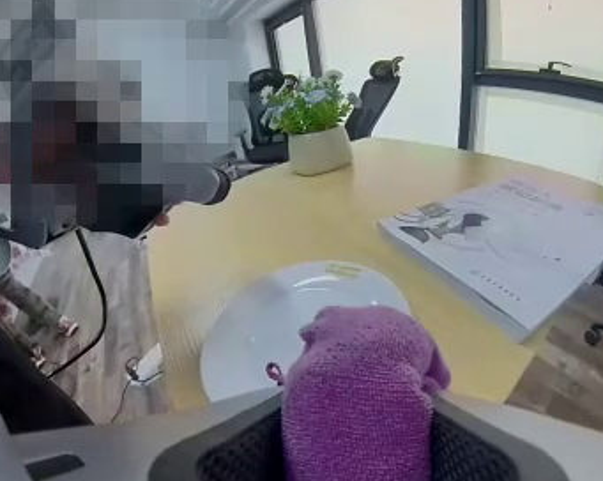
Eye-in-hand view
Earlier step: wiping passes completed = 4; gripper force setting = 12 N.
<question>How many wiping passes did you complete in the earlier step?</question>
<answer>I completed 4 wiping passes.</answer>
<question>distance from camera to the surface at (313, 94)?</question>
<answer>Its depth is about 453 millimeters.</answer>
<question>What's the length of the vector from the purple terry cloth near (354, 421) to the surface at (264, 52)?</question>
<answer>About 3832 millimeters apart.</answer>
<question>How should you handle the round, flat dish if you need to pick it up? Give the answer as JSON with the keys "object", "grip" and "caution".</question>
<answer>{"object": "plate", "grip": "hold it gently by the rim", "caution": "keep it level and set it down softly, as it may break"}</answer>
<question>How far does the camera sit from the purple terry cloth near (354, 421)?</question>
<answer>Its depth is about 62 millimeters.</answer>
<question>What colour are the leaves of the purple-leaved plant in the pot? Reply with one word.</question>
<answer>Green</answer>
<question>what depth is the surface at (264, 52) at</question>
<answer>Estimated at 3029 millimeters.</answer>
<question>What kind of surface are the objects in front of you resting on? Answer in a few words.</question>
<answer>A light wooden table</answer>
